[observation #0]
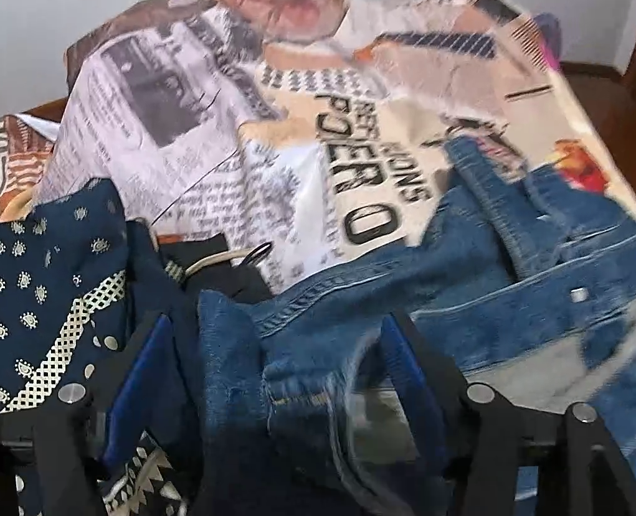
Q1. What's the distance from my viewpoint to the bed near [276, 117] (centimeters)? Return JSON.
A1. {"estimate_cm": 35.6}

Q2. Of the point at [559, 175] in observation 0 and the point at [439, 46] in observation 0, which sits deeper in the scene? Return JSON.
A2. {"estimate": "point at [439, 46] in observation 0"}

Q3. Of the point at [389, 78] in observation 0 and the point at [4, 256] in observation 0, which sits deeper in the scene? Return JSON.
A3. {"estimate": "point at [389, 78] in observation 0"}

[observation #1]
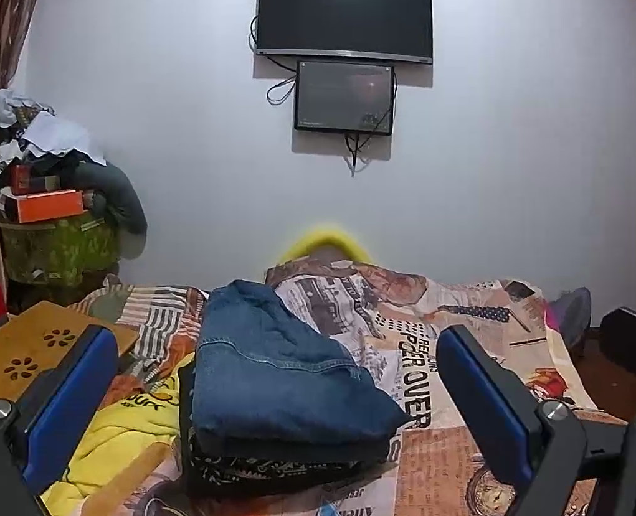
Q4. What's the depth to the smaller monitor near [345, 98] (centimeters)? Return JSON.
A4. {"estimate_cm": 140.8}

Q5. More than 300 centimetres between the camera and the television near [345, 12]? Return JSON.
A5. {"estimate": false}

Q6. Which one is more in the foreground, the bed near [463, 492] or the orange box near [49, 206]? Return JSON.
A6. {"estimate": "bed"}

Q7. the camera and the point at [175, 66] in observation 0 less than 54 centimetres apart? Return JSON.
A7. {"estimate": true}

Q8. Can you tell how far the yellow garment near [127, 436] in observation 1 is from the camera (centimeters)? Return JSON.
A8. {"estimate_cm": 42.2}

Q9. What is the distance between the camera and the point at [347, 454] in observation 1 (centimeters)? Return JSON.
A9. {"estimate_cm": 40.7}

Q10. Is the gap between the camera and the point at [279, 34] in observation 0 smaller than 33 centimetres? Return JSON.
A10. {"estimate": false}

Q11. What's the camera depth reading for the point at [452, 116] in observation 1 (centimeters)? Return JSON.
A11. {"estimate_cm": 148.4}

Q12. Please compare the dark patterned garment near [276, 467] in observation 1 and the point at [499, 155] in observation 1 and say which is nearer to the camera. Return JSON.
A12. {"estimate": "dark patterned garment near [276, 467] in observation 1"}

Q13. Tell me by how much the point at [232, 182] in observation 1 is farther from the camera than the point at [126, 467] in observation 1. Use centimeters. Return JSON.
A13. {"estimate_cm": 122.6}

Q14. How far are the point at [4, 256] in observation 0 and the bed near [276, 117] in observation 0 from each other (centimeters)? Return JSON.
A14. {"estimate_cm": 27.3}

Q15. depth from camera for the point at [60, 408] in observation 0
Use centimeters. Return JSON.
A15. {"estimate_cm": 6.4}

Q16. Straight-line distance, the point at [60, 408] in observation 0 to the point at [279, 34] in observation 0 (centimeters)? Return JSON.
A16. {"estimate_cm": 48.5}

